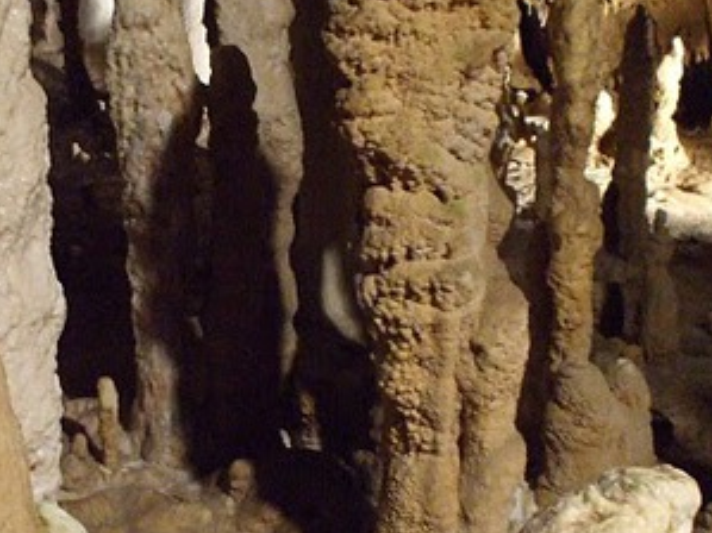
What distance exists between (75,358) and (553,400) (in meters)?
3.68

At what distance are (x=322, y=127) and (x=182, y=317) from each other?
1.20 m

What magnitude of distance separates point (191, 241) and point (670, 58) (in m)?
10.2

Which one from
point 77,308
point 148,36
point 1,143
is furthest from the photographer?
point 77,308

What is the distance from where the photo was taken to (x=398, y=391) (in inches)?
185

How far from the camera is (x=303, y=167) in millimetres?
6290

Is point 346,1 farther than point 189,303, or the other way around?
point 189,303

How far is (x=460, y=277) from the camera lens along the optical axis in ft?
14.8

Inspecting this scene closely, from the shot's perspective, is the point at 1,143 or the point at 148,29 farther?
the point at 148,29

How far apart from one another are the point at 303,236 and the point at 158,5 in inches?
51.3

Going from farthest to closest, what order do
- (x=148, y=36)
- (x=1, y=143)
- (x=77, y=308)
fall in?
(x=77, y=308), (x=148, y=36), (x=1, y=143)

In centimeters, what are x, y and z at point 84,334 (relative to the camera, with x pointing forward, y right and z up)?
(877, -192, -48)

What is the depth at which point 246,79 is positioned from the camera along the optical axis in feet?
20.2

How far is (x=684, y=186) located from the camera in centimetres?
1576

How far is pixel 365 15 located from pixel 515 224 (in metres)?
7.34

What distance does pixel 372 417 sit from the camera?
17.2ft

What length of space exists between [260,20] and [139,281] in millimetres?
1738

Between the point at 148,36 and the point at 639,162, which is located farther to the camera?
the point at 639,162

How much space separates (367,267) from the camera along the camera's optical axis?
180 inches

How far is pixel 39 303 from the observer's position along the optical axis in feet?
14.2

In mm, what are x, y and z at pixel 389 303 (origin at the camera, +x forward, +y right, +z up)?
(4585, 114, -133)

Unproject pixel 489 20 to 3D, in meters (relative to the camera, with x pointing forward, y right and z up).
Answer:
(4.33, 0.44, 0.82)

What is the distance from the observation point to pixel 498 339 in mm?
4711
